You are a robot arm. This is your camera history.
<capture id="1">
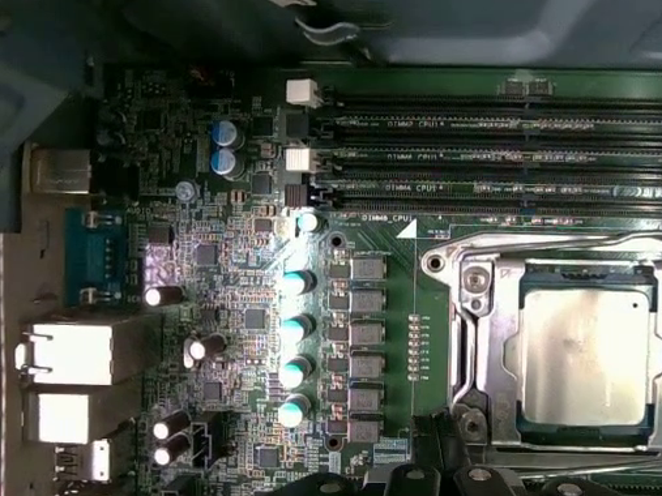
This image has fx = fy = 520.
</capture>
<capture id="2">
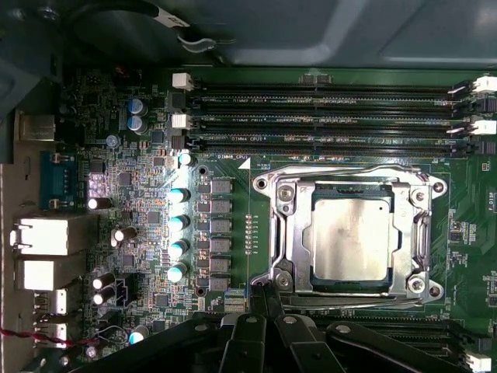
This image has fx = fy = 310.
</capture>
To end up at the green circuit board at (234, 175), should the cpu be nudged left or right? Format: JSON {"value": "left"}
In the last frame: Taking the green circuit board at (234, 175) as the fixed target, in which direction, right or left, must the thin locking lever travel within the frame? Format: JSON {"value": "left"}
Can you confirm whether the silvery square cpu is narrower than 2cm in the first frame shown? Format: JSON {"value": false}
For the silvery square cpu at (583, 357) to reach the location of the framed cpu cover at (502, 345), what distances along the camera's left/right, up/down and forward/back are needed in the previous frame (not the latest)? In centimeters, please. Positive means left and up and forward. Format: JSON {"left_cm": 2.5, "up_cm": 0.4, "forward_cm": 0.2}
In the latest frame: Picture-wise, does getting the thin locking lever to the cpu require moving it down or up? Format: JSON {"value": "down"}
